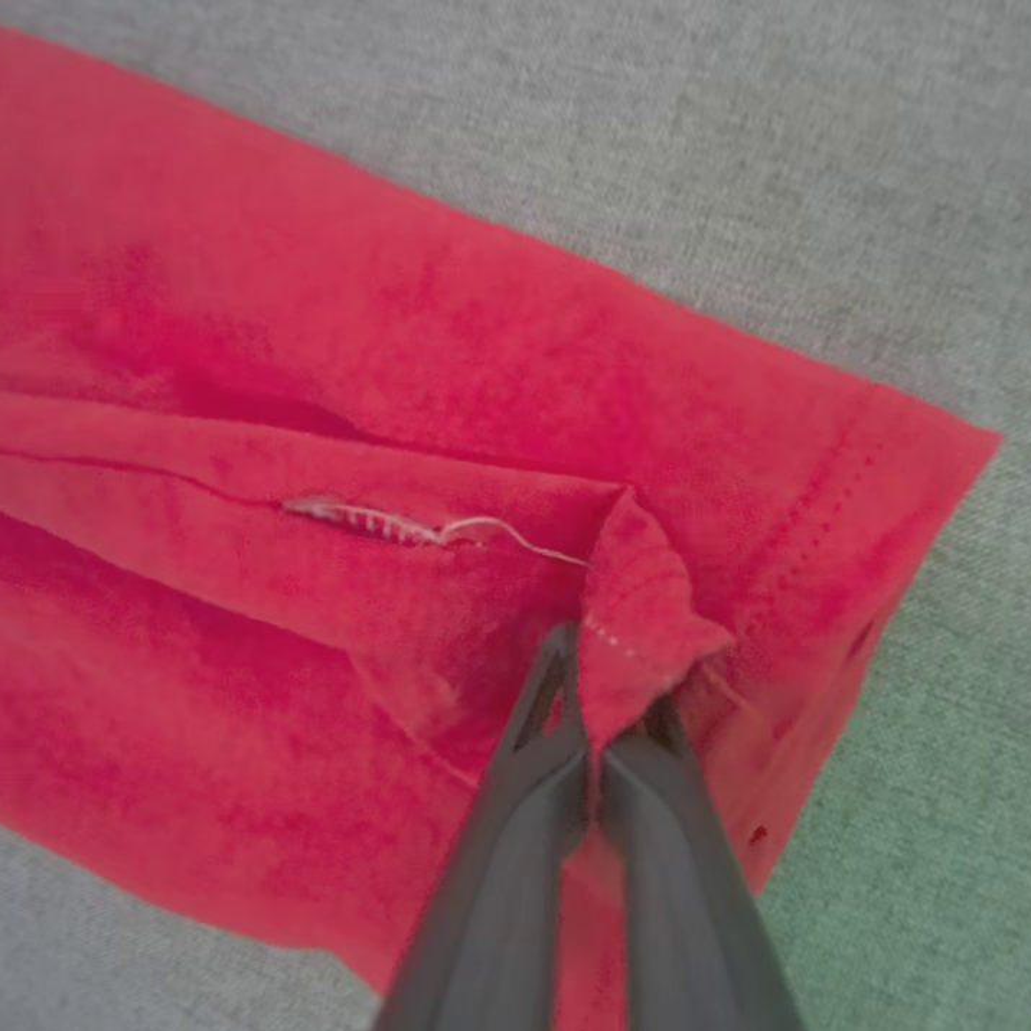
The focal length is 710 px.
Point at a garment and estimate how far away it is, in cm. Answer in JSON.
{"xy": [117, 379], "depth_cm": 12.9}
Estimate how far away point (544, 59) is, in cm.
11.8
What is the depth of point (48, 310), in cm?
13.2
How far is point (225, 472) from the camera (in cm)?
11.9
